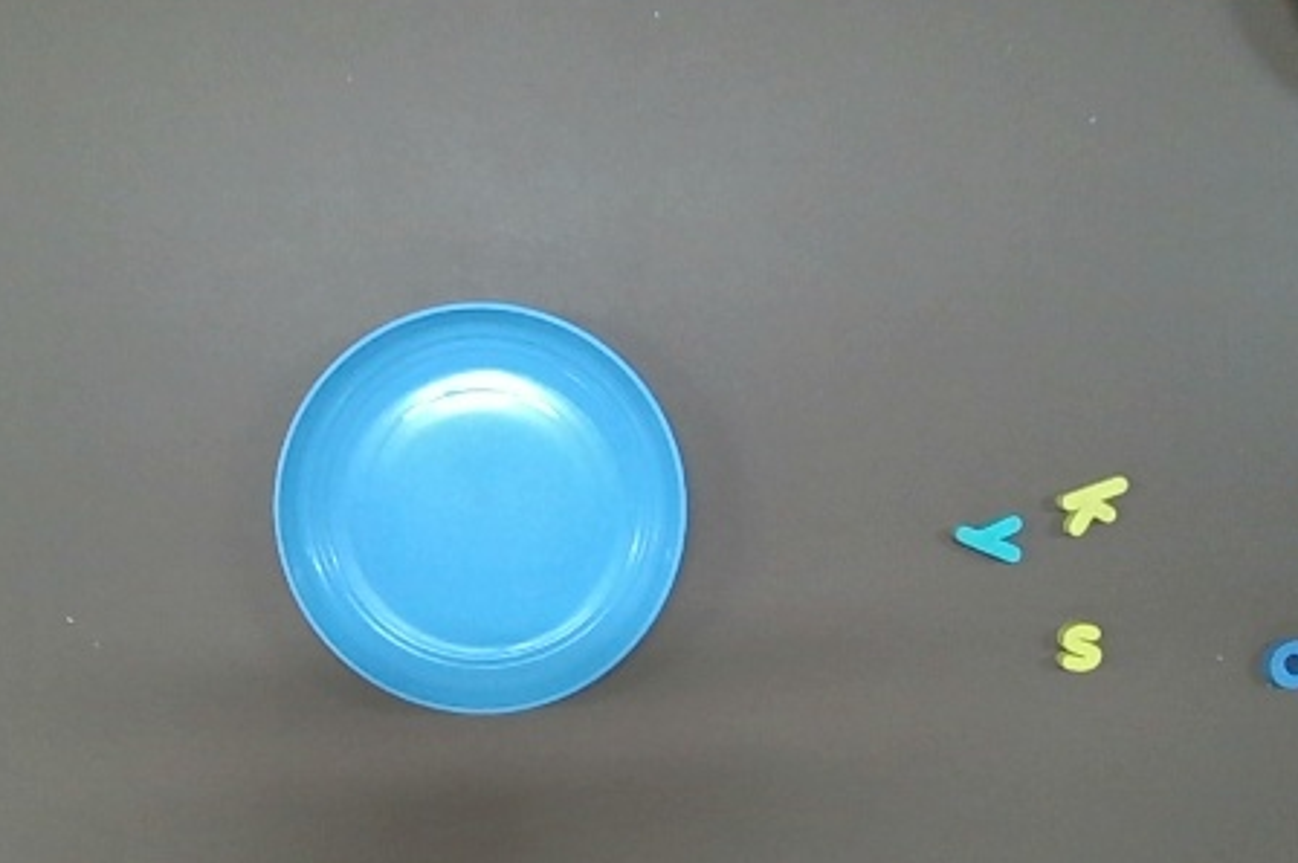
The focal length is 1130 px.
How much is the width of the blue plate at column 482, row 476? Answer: I'd put it at 196 millimetres.
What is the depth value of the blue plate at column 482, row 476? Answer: Roughly 552 millimetres.
